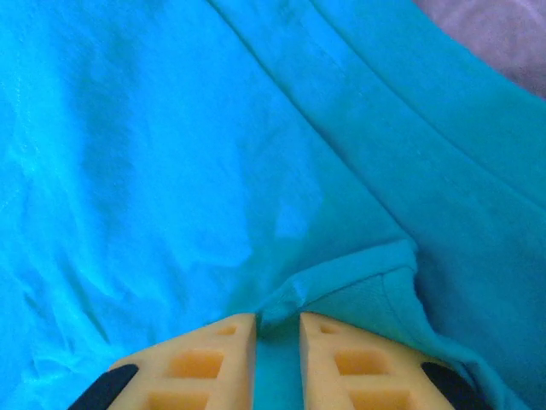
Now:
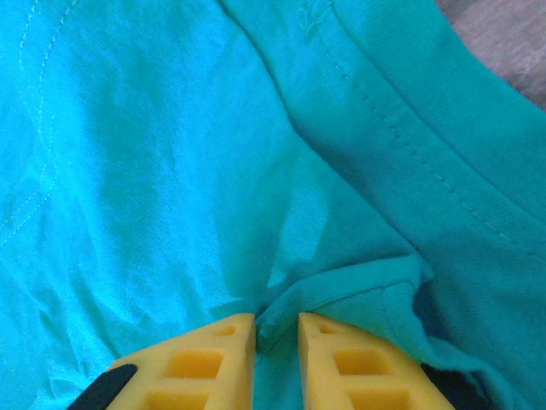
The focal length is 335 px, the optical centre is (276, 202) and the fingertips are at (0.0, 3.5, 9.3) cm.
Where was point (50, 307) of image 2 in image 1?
[35, 289]
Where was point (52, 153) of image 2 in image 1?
[32, 133]
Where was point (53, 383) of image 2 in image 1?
[37, 362]
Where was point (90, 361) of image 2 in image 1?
[75, 338]
